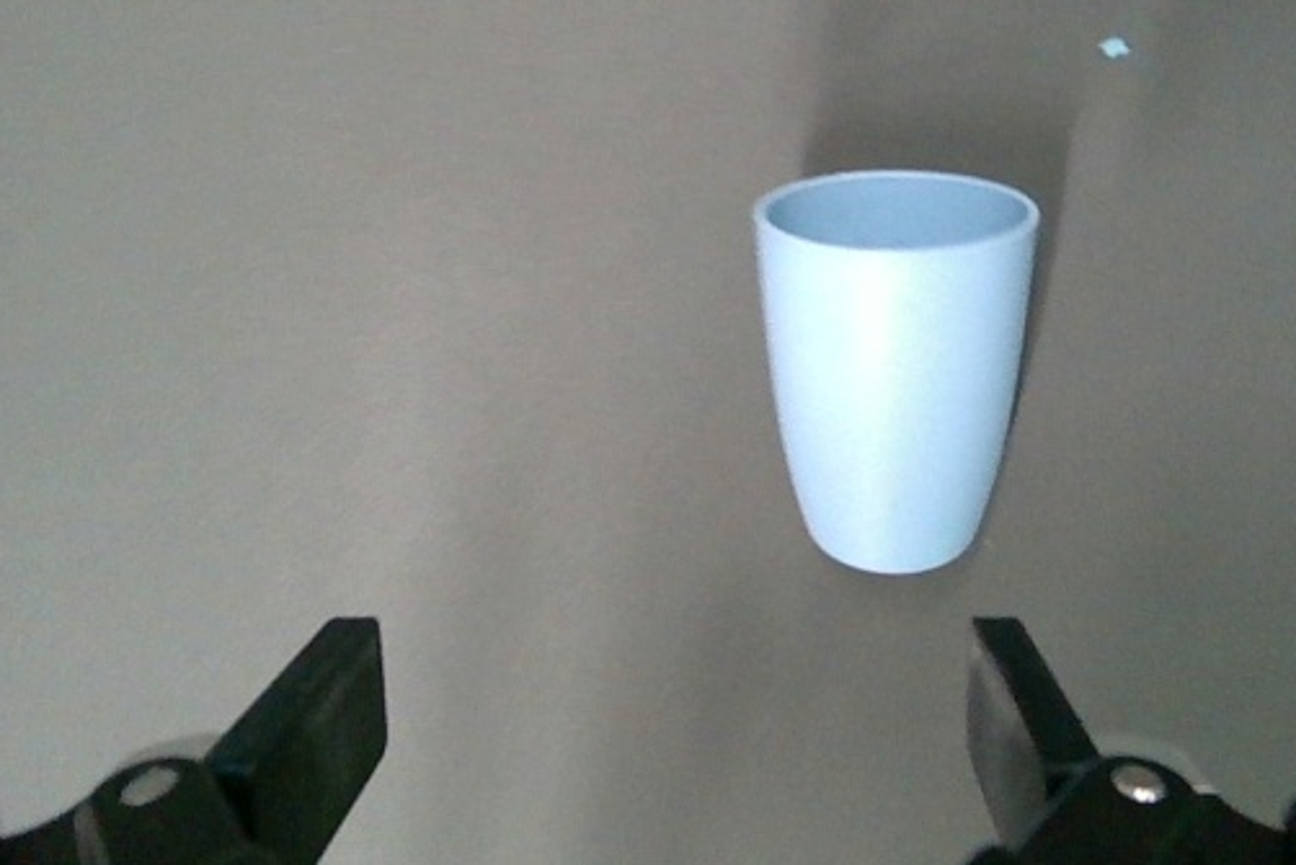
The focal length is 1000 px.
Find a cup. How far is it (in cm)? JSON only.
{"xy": [897, 272], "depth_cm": 26.2}
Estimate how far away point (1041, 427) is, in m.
0.334
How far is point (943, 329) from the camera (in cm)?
27.3
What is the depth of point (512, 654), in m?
0.367
